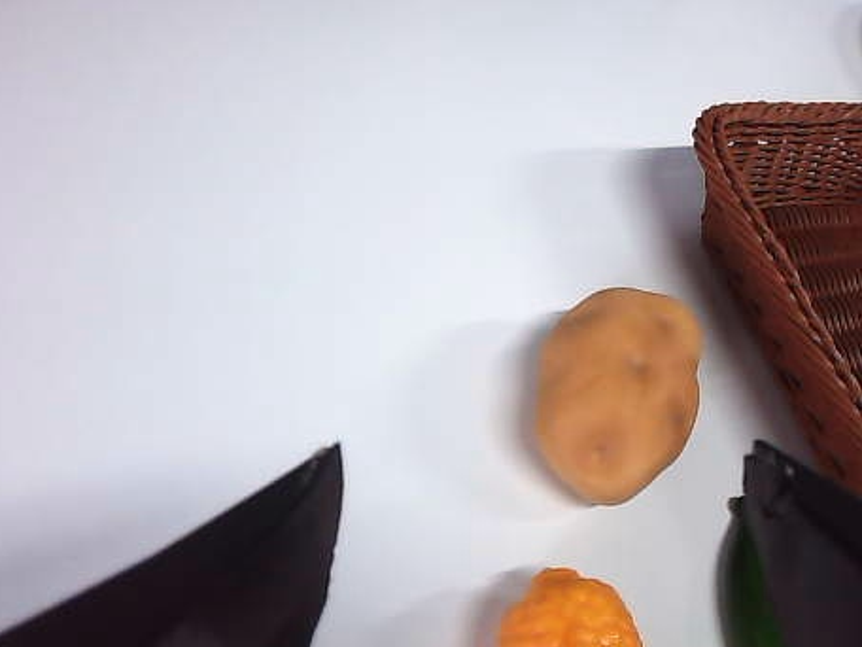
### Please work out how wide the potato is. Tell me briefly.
Around 64 mm across.

